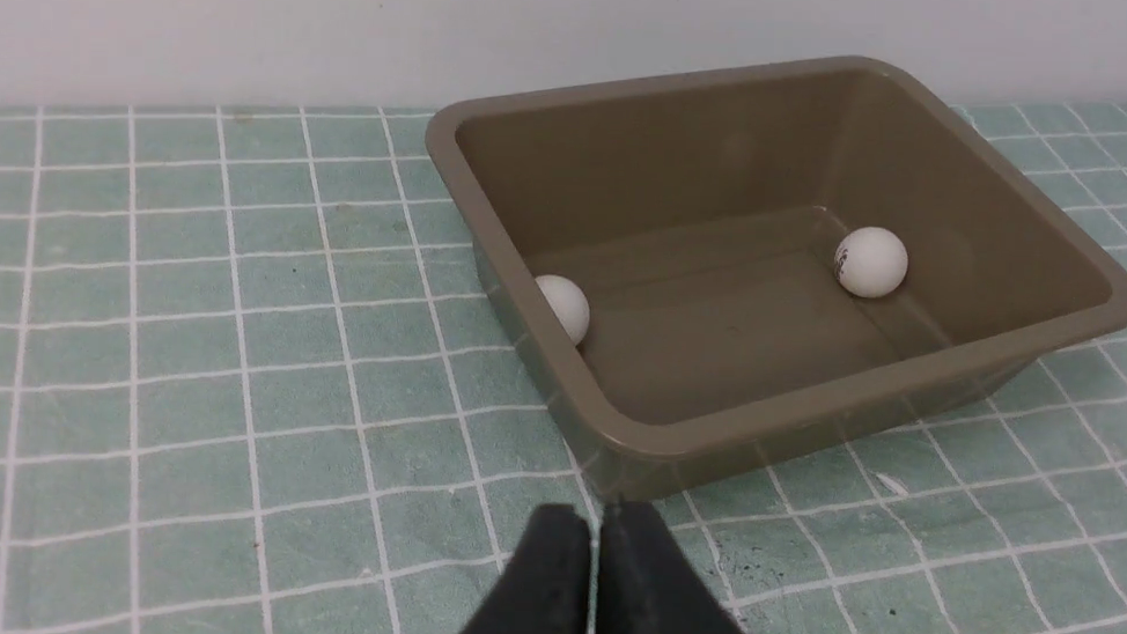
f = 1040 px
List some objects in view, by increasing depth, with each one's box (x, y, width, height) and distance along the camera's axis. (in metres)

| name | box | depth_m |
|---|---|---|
| white ball | [536, 274, 54, 71] | 0.520 |
| white ball | [834, 227, 74, 71] | 0.594 |

